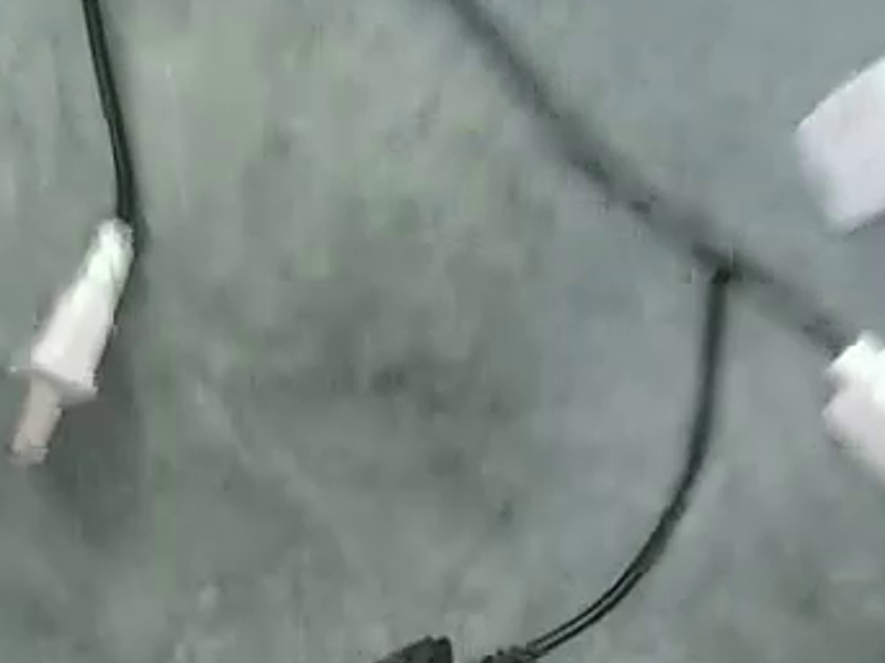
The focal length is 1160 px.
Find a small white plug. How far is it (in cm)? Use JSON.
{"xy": [65, 354], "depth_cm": 26.2}
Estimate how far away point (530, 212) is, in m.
0.287
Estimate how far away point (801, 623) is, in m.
0.294
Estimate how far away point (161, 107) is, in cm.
27.3
